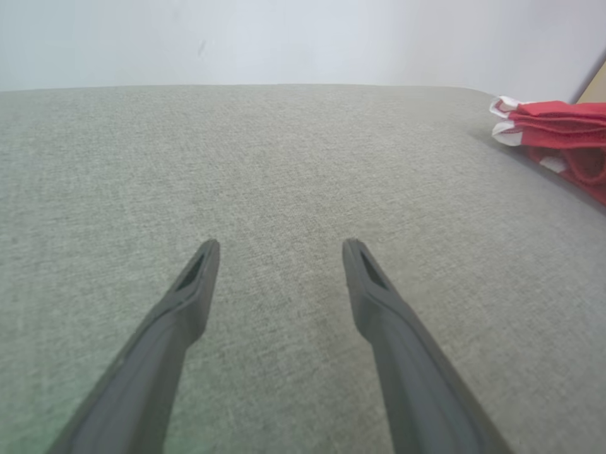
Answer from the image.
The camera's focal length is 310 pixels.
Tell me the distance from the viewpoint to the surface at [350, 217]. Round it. around 16cm
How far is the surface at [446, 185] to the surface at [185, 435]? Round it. around 20cm
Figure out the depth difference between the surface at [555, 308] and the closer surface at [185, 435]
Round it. around 7cm
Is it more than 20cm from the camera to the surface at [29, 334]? no
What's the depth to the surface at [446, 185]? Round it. around 21cm
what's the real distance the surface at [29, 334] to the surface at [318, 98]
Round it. around 29cm
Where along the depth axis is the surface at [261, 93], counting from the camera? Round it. around 29cm
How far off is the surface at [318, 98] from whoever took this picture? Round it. around 30cm
